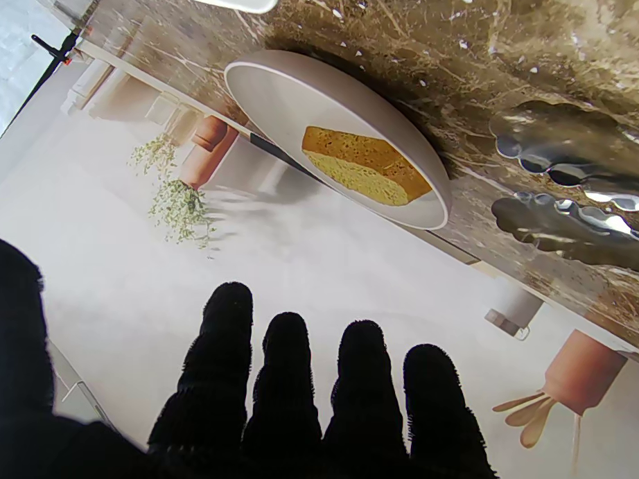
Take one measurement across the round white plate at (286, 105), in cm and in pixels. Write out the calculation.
Actual span: about 20.3 cm
Opposite edges: (241, 57), (449, 210)
Span in the image = sqrt((449 - 241)^2 + (210 - 57)^2) = 258 px
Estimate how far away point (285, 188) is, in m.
0.756
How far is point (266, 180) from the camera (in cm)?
77.5
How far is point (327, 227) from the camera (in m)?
0.708
